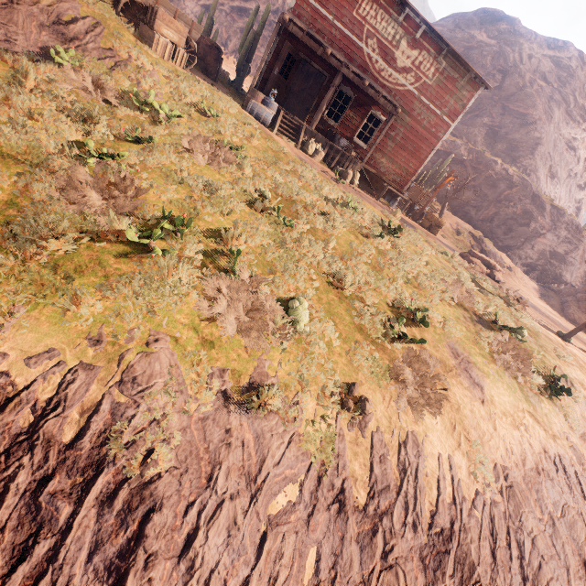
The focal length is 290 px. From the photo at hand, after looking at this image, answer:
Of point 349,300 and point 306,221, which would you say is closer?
point 349,300

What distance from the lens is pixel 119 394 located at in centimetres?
340

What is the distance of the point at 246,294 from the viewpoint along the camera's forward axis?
15.5 feet

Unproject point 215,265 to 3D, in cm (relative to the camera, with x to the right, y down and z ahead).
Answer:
(-137, -48, 519)

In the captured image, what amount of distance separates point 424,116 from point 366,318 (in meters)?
14.6

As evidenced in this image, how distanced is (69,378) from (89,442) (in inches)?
29.4

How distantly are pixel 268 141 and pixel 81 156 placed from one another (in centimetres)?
627

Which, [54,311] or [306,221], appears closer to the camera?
[54,311]

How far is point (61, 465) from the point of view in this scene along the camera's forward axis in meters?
2.99

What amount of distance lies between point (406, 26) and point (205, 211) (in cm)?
1461

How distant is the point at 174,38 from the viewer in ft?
32.7

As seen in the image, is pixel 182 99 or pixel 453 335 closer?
pixel 453 335

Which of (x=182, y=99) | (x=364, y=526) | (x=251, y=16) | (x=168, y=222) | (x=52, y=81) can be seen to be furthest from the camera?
(x=251, y=16)

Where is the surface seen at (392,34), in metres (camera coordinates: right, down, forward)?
(4.59, -11.95, 13.53)

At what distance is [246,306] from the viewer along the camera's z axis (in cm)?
455

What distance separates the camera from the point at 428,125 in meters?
15.8

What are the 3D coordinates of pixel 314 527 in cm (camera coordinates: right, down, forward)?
(27, 300, 374)

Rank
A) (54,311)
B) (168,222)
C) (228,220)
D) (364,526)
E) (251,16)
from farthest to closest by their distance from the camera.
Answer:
(251,16), (228,220), (168,222), (364,526), (54,311)

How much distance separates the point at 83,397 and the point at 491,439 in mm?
7002

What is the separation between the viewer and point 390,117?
1394 centimetres

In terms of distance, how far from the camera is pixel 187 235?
17.2ft

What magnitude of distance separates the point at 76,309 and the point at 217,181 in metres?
4.78

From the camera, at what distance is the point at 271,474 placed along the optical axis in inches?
147
